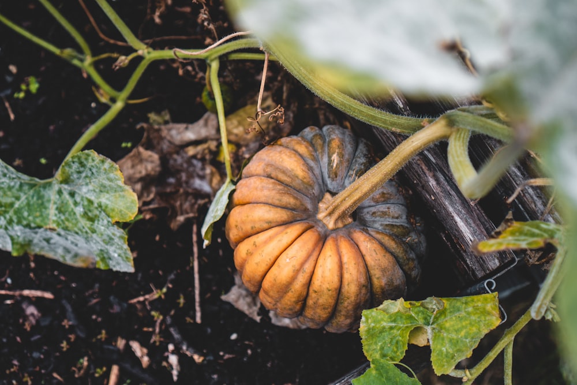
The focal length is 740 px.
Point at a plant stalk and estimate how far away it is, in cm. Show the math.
Position in the image: (347, 100)
Edge pixels: (268, 49), (414, 132)
Apparent size = sqrt((414 - 268)^2 + (132 - 49)^2) = 168 px
Actual size ≈ 18.7 cm
Distance from the camera = focal length * actual size / apparent size = 740 * 18.7 / 168 = 82.4 cm
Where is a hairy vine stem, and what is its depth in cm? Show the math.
Position in the image: (413, 148)
Edge pixels: (317, 216), (505, 126)
Apparent size = sqrt((505 - 317)^2 + (216 - 126)^2) = 208 px
Actual size ≈ 21.1 cm
Distance from the camera = focal length * actual size / apparent size = 740 * 21.1 / 208 = 75.1 cm
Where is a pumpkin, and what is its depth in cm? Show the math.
Position in the image: (308, 245)
Edge pixels: (260, 151), (374, 305)
Apparent size = sqrt((374 - 260)^2 + (305 - 151)^2) = 192 px
Actual size ≈ 22.6 cm
Distance from the camera = focal length * actual size / apparent size = 740 * 22.6 / 192 = 87.1 cm
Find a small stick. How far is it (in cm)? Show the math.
Position in the image: (195, 274)
Edge pixels: (194, 221), (198, 322)
Apparent size = sqrt((198 - 194)^2 + (322 - 221)^2) = 101 px
Actual size ≈ 15.0 cm
Distance from the camera = focal length * actual size / apparent size = 740 * 15.0 / 101 = 109.9 cm
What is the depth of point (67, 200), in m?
0.921
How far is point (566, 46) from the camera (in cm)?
50.9
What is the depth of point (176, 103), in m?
1.110
